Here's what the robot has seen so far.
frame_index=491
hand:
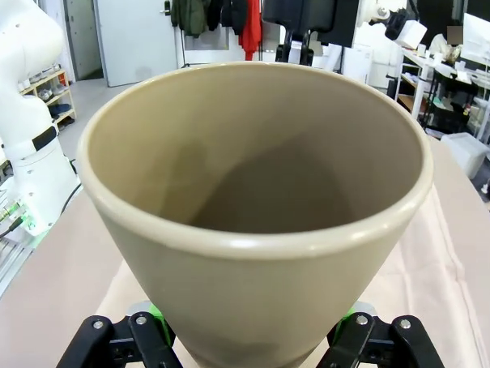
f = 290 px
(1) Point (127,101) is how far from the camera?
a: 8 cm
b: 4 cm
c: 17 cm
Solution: a
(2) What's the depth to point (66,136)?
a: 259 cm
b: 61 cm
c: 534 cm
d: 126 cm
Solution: a
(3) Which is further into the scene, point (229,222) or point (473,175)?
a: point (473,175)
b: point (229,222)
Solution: a
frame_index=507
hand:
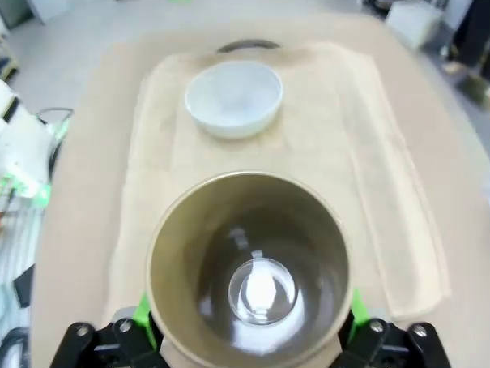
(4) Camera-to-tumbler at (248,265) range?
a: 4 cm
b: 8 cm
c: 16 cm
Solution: c
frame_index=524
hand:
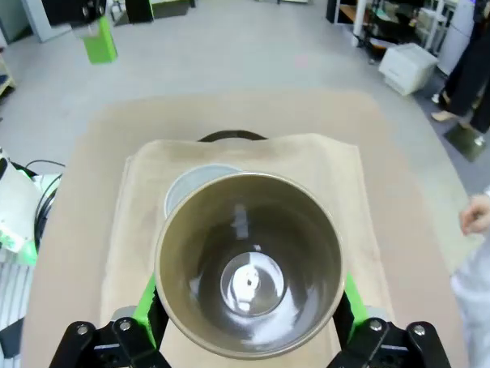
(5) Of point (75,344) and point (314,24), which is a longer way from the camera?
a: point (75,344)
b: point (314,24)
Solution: b
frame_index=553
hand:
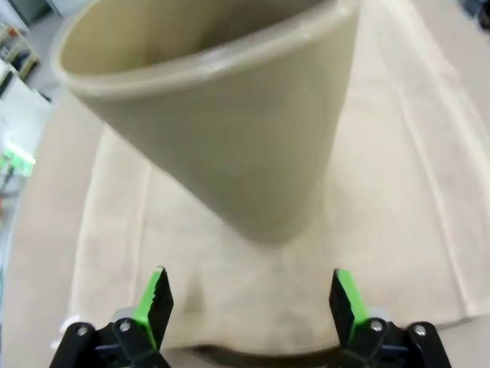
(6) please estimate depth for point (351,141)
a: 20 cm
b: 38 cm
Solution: a
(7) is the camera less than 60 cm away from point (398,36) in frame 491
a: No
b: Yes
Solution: b
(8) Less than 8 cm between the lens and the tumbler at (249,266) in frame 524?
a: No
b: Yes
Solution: a
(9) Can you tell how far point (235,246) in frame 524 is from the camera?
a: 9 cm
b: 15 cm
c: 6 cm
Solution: b
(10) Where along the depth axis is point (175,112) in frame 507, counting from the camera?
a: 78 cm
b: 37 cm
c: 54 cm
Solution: b
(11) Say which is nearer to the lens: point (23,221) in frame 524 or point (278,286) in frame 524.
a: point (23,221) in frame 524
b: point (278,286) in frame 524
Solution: b
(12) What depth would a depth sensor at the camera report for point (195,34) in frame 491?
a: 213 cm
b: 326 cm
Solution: b
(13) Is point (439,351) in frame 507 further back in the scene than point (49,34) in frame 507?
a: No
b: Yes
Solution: a
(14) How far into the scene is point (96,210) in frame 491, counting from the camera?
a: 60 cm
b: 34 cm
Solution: b
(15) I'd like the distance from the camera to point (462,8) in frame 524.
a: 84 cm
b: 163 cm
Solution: b
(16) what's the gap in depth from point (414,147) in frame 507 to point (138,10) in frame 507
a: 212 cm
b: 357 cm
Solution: a
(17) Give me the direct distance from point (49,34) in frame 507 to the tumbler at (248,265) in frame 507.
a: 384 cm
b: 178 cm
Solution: a
